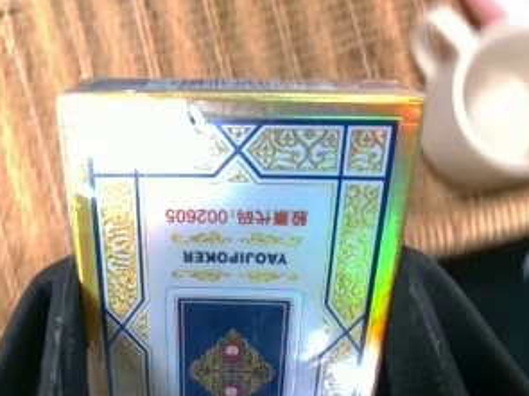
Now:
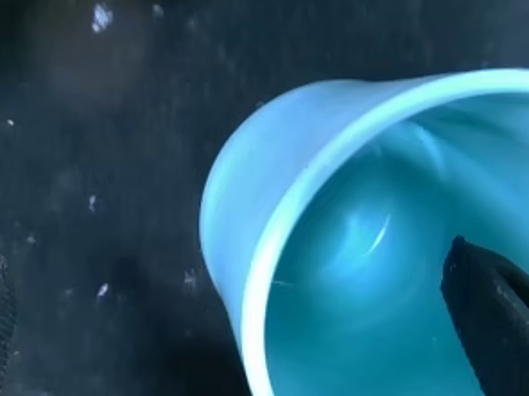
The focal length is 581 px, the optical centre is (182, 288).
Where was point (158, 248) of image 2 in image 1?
out of view
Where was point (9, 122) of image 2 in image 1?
hidden
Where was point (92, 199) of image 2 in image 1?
hidden
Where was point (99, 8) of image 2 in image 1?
[524, 258]
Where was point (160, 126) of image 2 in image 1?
out of view
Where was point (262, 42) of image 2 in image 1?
out of view
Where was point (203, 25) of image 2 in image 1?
out of view
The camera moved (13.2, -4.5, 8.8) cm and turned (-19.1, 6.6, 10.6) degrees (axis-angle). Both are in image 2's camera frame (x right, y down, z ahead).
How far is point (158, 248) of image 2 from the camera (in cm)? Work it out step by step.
Same point in image 1: out of view, so can't triangulate
Depth: about 18.4 cm
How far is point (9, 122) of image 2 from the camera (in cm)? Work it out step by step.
Same point in image 1: hidden, so can't triangulate
Depth: about 16.6 cm
